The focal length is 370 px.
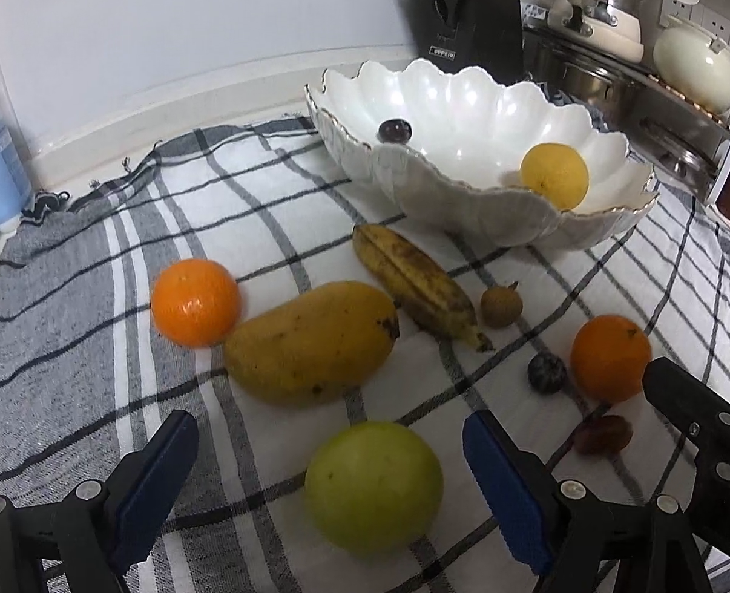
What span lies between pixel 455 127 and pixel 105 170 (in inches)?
14.46

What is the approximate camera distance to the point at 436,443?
15.1 cm

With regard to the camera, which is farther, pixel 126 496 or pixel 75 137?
pixel 75 137

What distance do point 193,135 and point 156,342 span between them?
23.9 centimetres

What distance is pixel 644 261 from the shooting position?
9.98 inches

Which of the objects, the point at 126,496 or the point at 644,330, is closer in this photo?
the point at 126,496

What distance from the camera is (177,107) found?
336 mm

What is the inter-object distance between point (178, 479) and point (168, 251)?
0.177m

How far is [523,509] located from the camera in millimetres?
69

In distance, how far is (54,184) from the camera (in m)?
0.289

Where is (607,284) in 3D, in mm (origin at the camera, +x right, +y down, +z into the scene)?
(176, -10, 229)

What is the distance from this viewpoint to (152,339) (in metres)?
0.175

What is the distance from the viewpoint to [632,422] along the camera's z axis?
0.516 feet

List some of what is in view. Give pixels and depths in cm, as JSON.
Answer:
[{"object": "spotted banana", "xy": [417, 284], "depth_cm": 18.1}, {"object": "black knife block", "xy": [467, 5], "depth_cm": 33.7}, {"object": "small dark round fruit", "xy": [548, 373], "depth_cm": 16.3}, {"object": "small brown round fruit", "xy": [500, 305], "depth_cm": 18.6}, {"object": "mango", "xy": [311, 342], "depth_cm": 14.4}, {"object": "green apple", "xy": [373, 486], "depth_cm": 10.1}]

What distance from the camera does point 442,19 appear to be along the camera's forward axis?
374mm

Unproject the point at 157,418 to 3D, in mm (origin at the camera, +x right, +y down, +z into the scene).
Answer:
(-96, 56, 146)

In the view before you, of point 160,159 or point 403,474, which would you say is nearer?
point 403,474

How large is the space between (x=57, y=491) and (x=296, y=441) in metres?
0.123
